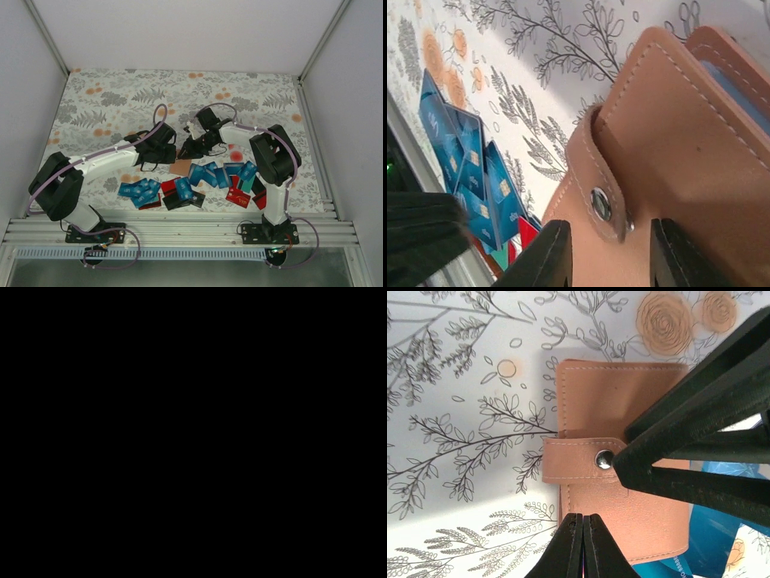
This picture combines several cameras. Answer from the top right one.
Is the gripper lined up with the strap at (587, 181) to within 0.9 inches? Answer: yes
